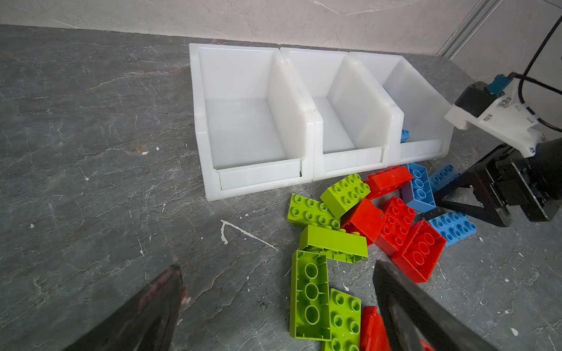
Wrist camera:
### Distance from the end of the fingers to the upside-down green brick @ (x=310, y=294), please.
approx 4.4 in

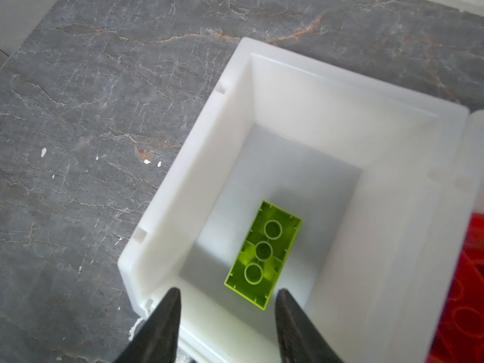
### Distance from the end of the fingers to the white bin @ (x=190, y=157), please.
approx 2.7 in

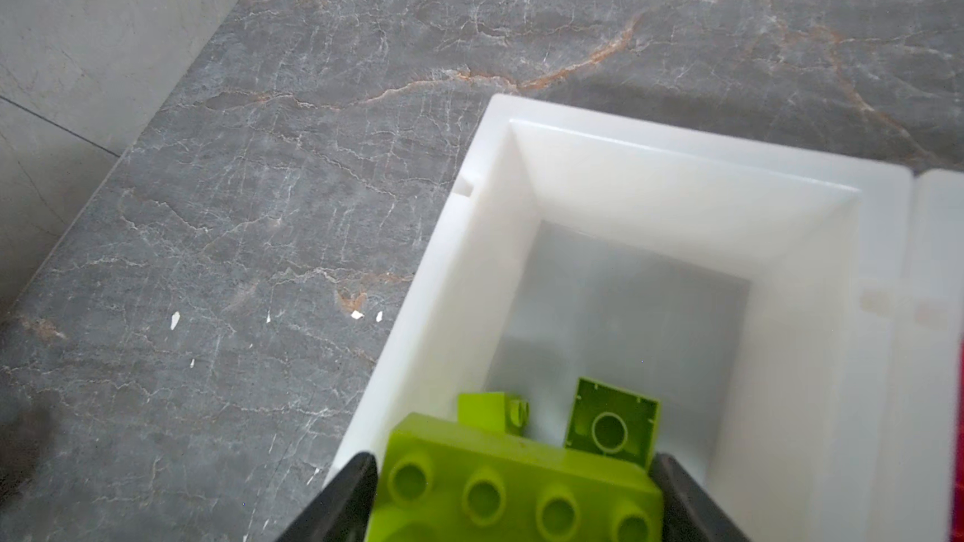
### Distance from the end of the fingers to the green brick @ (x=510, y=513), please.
approx 0.8 in

